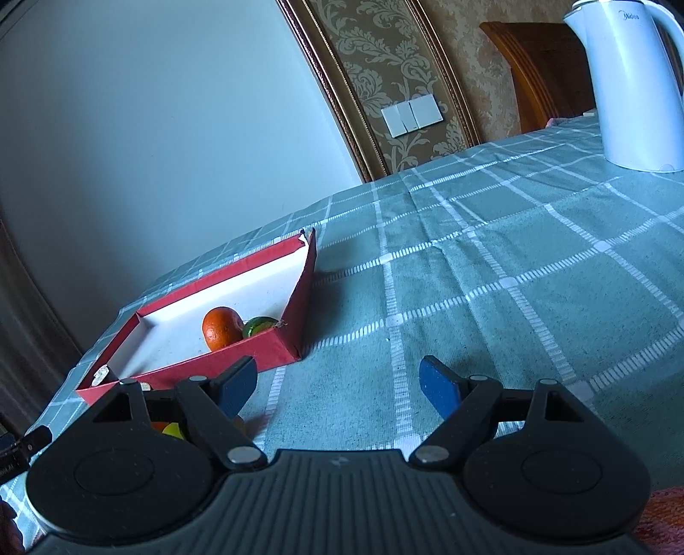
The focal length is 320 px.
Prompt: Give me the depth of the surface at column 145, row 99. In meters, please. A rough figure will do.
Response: 0.72 m.

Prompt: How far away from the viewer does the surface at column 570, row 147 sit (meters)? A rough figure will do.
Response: 0.39 m.

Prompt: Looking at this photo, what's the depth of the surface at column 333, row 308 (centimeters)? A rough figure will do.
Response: 28 cm.

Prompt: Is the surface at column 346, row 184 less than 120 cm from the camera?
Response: Yes.

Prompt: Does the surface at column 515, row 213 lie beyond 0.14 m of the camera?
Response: Yes.

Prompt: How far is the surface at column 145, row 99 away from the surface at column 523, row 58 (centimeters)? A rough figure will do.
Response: 121 cm.

